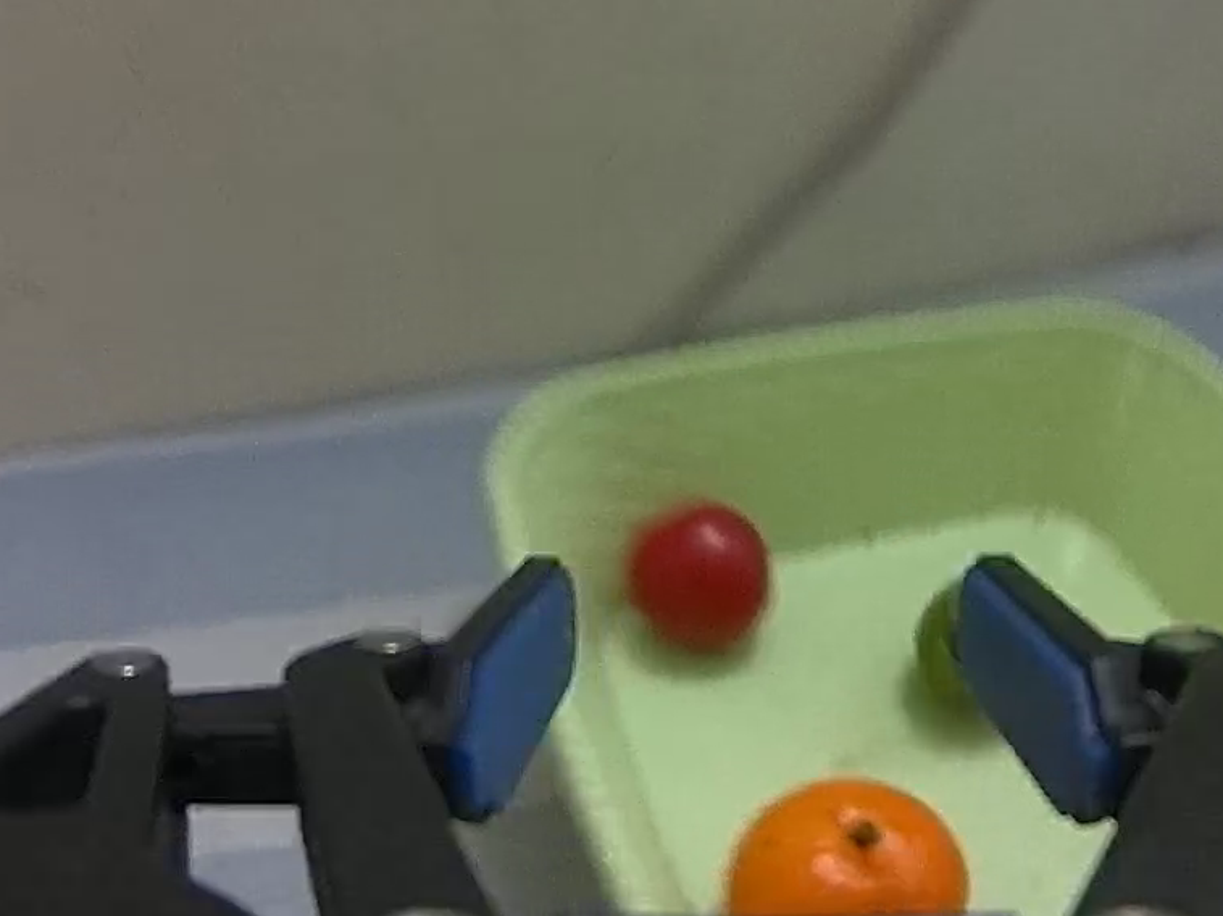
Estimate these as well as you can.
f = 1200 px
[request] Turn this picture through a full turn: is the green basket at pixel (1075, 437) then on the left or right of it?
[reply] Right.
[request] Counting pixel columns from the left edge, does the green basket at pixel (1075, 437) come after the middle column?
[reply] Yes.
